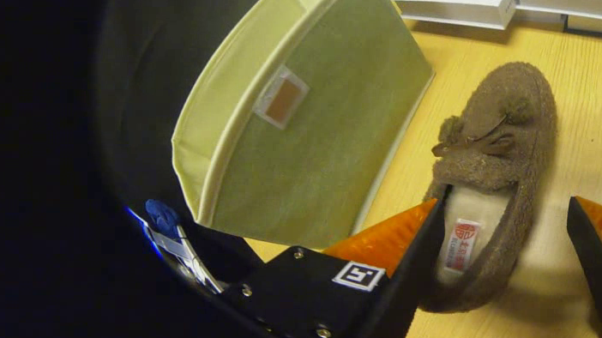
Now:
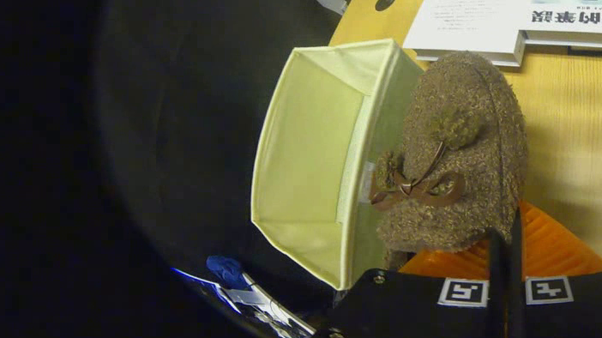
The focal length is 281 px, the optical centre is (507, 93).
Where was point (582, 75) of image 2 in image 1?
[576, 53]
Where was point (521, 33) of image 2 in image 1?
out of view
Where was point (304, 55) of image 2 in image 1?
out of view
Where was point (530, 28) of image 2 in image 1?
out of view
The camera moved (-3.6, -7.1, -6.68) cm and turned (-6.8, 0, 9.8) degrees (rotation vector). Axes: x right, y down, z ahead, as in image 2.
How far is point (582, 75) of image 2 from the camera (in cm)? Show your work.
Same point in image 1: (576, 53)
Lens distortion: too large to triangulate
Estimated depth ≈ 36.3 cm
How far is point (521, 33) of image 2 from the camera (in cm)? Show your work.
Same point in image 1: out of view, so can't triangulate
Estimated depth ≈ 33.3 cm
